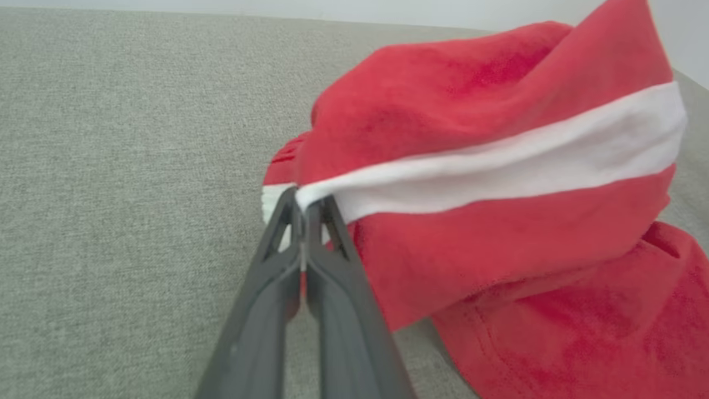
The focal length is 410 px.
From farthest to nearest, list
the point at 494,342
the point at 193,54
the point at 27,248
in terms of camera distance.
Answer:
the point at 193,54 → the point at 494,342 → the point at 27,248

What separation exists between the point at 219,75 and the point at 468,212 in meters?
0.177

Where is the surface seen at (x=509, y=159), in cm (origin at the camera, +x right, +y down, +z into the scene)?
(4.0, -1.1, 11.4)

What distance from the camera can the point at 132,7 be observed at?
1.314 ft

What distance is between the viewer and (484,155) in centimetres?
11.0

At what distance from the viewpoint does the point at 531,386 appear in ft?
0.538

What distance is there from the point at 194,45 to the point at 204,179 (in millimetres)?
131

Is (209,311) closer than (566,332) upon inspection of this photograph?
Yes

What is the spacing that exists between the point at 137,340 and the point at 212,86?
0.481 ft

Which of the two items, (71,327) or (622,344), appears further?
(622,344)

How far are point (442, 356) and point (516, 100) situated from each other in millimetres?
97

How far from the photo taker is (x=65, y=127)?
0.558ft

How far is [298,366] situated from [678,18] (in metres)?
0.984

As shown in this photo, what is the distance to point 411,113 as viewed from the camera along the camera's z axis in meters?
0.097

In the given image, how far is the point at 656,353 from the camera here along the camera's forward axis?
0.622 feet

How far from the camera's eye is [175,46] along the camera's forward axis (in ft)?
0.807

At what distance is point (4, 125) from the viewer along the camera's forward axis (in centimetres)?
16.1

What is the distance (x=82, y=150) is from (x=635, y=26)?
0.690ft

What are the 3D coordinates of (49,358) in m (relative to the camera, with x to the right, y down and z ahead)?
(-0.092, 0.049, 0.115)

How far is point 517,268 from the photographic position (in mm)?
123

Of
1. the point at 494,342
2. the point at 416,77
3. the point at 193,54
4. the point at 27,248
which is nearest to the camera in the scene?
the point at 416,77

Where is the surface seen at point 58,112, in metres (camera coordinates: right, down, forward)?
(-0.143, -0.041, 0.175)

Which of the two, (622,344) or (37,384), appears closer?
(37,384)
